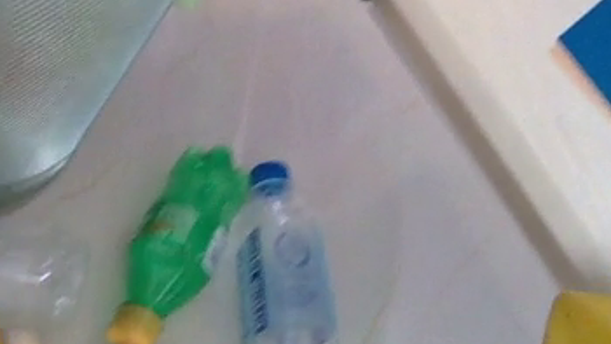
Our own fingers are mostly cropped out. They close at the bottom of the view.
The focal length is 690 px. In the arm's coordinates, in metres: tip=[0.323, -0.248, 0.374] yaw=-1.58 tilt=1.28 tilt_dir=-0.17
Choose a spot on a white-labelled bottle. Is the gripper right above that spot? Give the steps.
White-labelled bottle: at (287, 302)
Going straight down, the gripper lands: below the image
Gap right in the image ~ 0.172 m
Gap up in the image ~ 0.182 m
Image right, in the arm's axes = (cos(yaw), sin(yaw)) = (cos(-1.58), sin(-1.58)) = (-0.009, -1.000)
Image up, in the arm's axes = (-sin(yaw), cos(yaw)) = (1.000, -0.009)
Move = gap right * image right + gap up * image up = 0.172 * (-0.009, -1.000) + 0.182 * (1.000, -0.009) = (0.180, -0.174) m
New position = tip + move = (0.323, -0.248) + (0.180, -0.174) = (0.503, -0.422) m
Length of the move = sqrt(0.180**2 + (-0.174)**2) = 0.250 m
Lined up (within 0.02 m)? 0.250 >= 0.02, so no
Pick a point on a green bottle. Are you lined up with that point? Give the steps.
Green bottle: at (178, 241)
Going straight down, the gripper lands: below the image
Gap right in the image ~ 0.089 m
Gap up in the image ~ 0.202 m
Image right, in the arm's axes = (cos(yaw), sin(yaw)) = (cos(-1.58), sin(-1.58)) = (-0.009, -1.000)
Image up, in the arm's axes = (-sin(yaw), cos(yaw)) = (1.000, -0.009)
Move = gap right * image right + gap up * image up = 0.089 * (-0.009, -1.000) + 0.202 * (1.000, -0.009) = (0.201, -0.091) m
New position = tip + move = (0.323, -0.248) + (0.201, -0.091) = (0.524, -0.339) m
Length of the move = sqrt(0.201**2 + (-0.091)**2) = 0.221 m
Lined up (within 0.02 m)? 0.221 >= 0.02, so no
